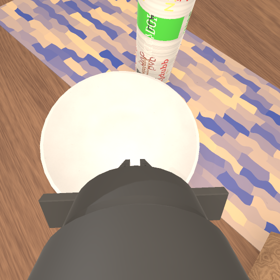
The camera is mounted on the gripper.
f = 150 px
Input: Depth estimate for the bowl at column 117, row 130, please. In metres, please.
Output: Approximately 0.189 m.
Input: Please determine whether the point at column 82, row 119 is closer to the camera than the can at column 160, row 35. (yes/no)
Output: No.
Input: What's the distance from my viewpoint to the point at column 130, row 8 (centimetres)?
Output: I'd say 27.4 cm.
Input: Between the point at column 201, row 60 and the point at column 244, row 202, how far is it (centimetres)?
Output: The distance is about 21.8 cm.
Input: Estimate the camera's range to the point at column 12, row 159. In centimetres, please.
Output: Somewhere near 17.6 cm.
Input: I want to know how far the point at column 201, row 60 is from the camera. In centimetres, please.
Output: Maybe 24.3 cm.
